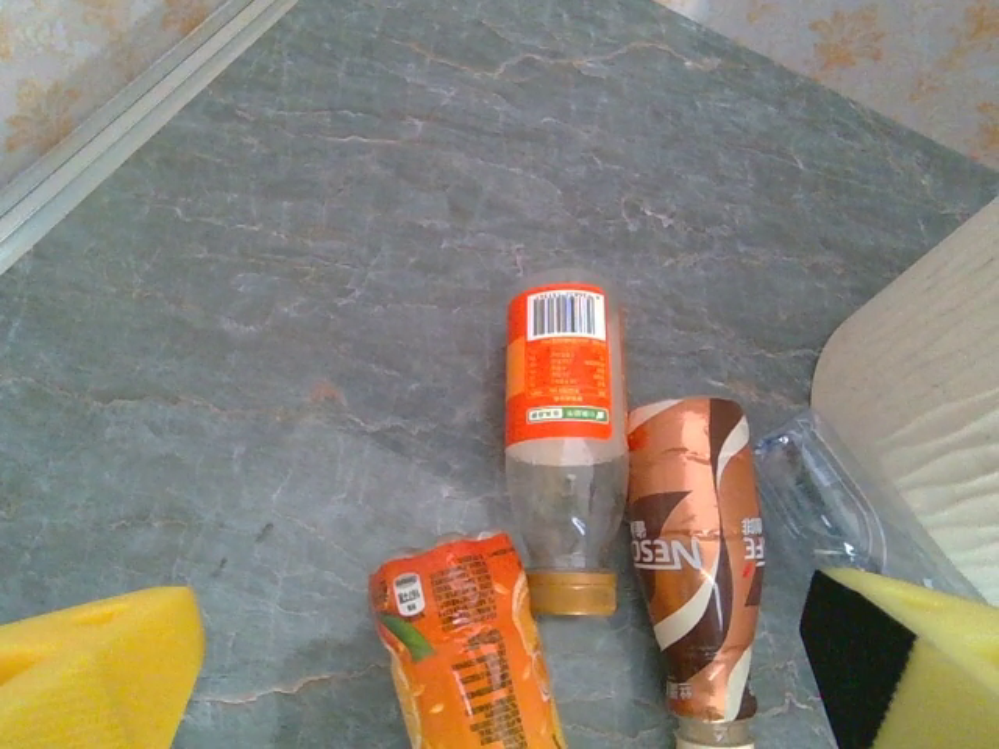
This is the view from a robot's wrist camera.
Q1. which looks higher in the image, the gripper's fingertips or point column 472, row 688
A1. the gripper's fingertips

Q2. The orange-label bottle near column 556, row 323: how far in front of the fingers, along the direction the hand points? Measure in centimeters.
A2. 19.9 cm

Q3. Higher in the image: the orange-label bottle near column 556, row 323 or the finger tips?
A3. the orange-label bottle near column 556, row 323

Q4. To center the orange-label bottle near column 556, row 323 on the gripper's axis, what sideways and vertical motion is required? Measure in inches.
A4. 1.0 in to the right, then 1.2 in down

